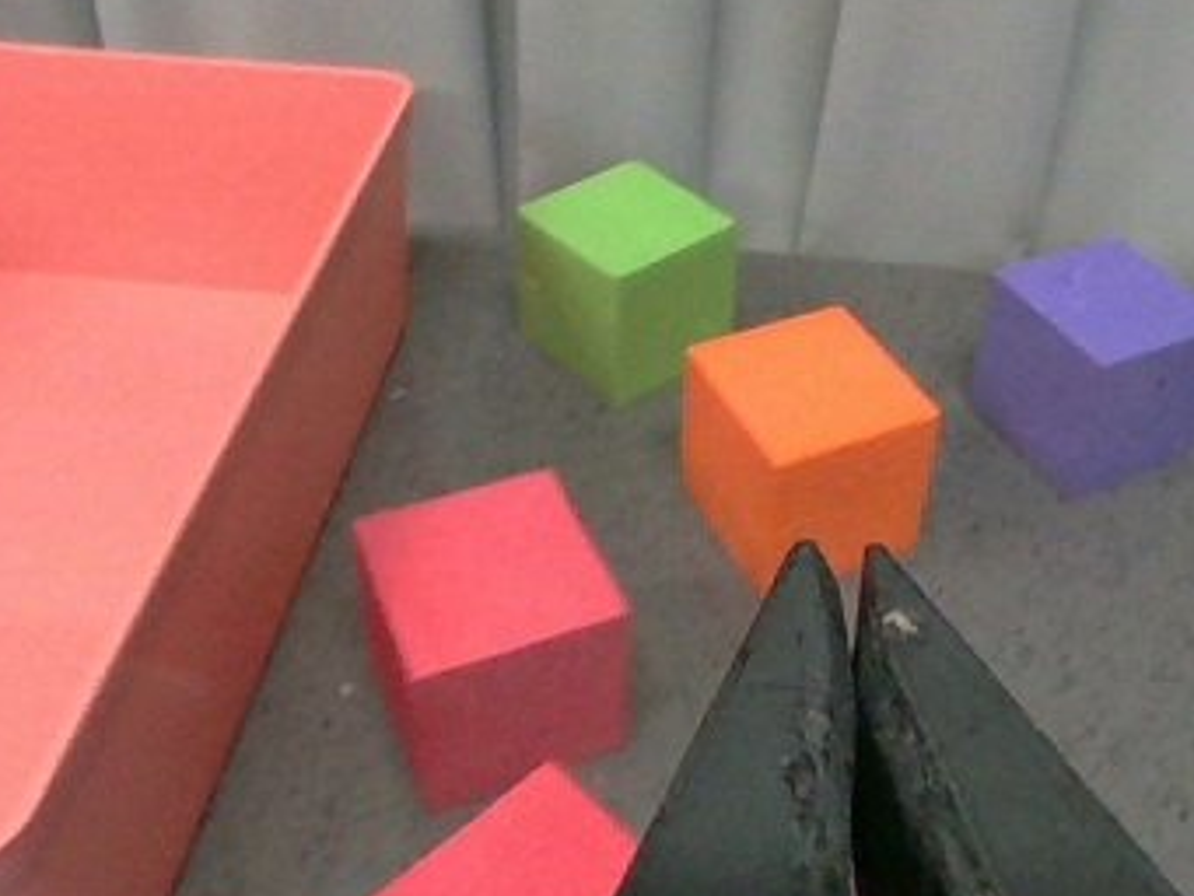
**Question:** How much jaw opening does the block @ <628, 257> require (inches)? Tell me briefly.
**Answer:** To grasp the block @ <628, 257>, the gripper must open about 3.3 inches.

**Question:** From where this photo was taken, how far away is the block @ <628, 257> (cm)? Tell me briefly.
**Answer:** Seen from the camera, the block @ <628, 257> lies at a depth of 50.8 centimeters.

